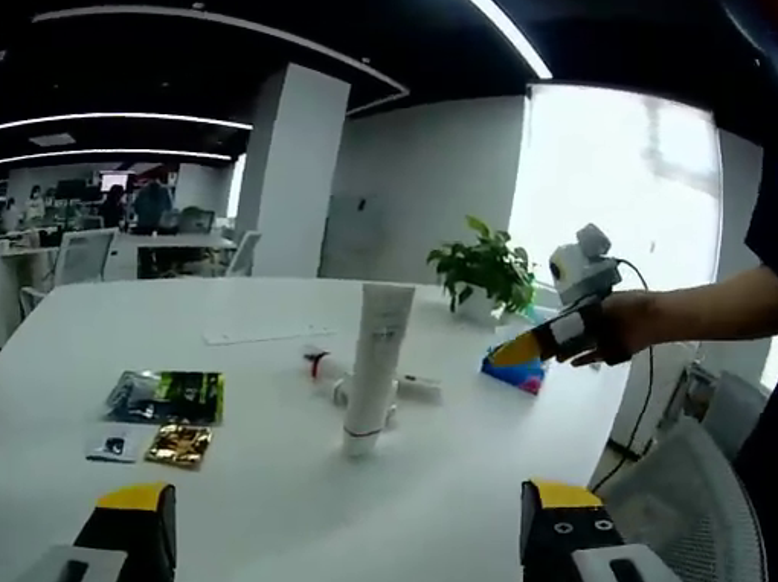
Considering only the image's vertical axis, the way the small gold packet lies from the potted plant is down.
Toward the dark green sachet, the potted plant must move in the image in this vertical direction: down.
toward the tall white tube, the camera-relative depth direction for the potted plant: closer
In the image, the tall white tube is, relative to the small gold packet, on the right.
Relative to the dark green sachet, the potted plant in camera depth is farther.
